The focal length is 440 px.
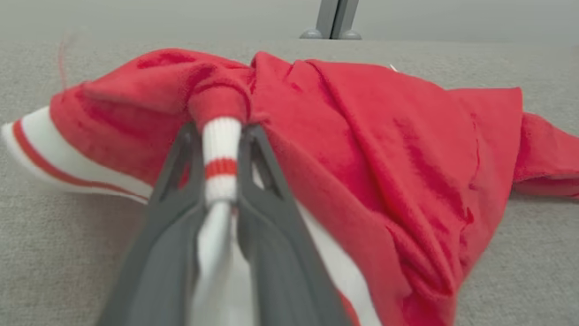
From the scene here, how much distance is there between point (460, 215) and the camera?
20.4 cm

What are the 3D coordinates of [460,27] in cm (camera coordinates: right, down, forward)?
(30.7, -24.5, 80.4)

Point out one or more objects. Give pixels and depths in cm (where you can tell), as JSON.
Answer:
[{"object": "hem", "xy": [220, 153]}, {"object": "cloth", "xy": [376, 135], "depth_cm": 20.2}]

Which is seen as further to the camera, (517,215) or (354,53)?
(354,53)

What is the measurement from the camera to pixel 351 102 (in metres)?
0.205

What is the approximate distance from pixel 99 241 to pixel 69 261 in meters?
0.016

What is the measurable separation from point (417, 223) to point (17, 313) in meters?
0.170

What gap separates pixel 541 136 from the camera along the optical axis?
27.0cm

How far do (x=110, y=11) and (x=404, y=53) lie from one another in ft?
1.558

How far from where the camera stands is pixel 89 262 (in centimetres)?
20.3

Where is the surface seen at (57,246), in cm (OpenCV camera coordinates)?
(-11.3, 4.1, 20.5)

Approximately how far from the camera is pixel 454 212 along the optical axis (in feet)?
0.666

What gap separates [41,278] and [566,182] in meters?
0.287

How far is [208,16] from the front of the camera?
685mm

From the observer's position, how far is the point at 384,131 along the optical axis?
20.5 centimetres

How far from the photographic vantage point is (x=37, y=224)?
0.212m

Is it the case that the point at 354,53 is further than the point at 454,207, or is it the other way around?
the point at 354,53

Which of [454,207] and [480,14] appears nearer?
[454,207]
